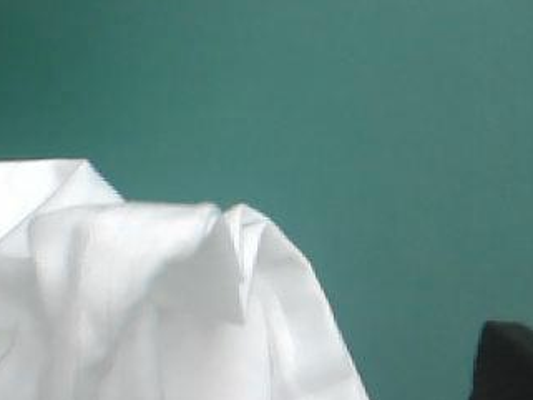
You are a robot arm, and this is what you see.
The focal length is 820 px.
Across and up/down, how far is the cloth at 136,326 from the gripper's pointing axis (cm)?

0.8 left, then 2.8 down

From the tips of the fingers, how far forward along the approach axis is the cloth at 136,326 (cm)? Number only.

5.8

